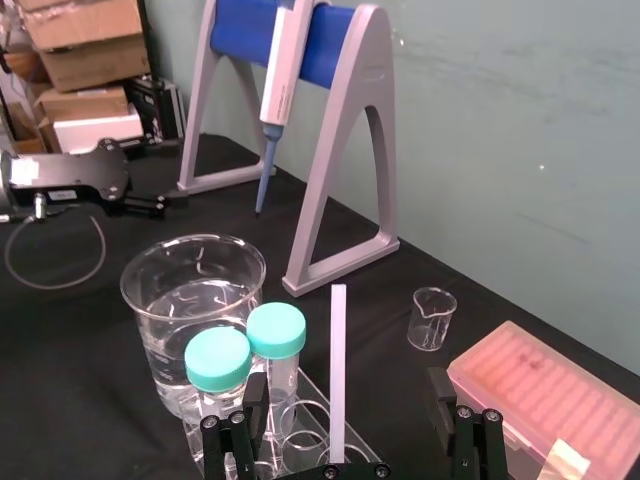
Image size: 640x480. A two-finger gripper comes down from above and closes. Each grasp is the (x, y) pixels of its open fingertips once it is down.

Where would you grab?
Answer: [[397, 314], [459, 334]]

